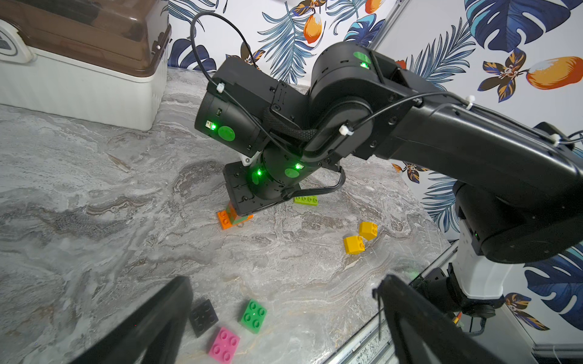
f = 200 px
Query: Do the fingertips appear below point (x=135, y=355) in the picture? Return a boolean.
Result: False.
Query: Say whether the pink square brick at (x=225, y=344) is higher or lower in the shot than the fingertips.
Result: In the shot, the pink square brick at (x=225, y=344) appears lower than the fingertips.
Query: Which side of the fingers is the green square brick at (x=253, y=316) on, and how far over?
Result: I'd say 0.051 m left.
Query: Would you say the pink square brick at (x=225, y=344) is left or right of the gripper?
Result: Left.
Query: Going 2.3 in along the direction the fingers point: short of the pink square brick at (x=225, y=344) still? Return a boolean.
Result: True
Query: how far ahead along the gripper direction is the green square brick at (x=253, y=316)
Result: Roughly 0.124 m ahead of the tips.
